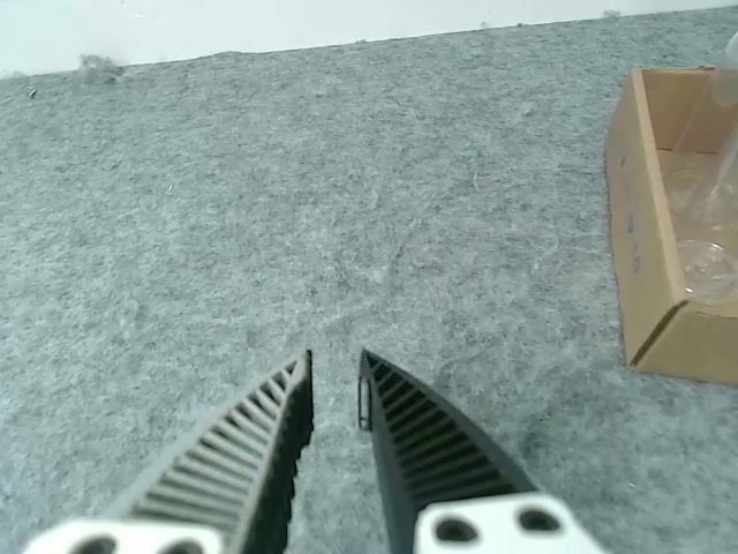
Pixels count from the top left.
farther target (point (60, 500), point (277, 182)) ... Point (277, 182).
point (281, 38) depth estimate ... 46.9 cm.
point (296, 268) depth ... 27.2 cm.
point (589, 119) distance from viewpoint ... 33.6 cm.
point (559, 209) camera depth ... 28.4 cm.
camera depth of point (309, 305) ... 25.5 cm.
